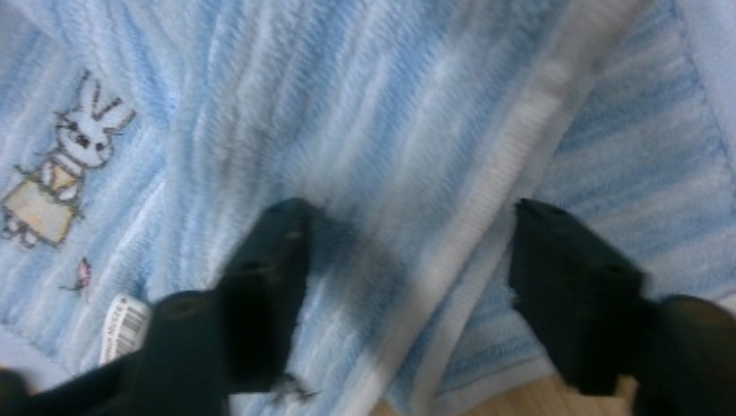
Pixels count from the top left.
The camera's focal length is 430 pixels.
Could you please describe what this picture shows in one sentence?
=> Two dark gripper fingers are positioned over soft, blue and white striped fabric decorated with a rabbit in a yellow outfit.
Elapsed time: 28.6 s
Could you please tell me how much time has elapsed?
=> 28.6 seconds
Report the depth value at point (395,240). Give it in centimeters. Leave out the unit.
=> 10.0
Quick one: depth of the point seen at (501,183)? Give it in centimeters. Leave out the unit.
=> 9.3
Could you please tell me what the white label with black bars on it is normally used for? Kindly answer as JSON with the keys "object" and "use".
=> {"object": "barcode label", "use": "identifying an item when it is scanned"}
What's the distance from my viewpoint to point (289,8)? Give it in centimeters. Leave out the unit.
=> 9.1
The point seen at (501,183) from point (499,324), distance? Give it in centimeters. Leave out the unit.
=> 5.3
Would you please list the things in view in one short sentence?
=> In view are a blue and white striped cloth with an embroidered rabbit, a barcode label, dark gripper fingers and a bit of light brown surface.
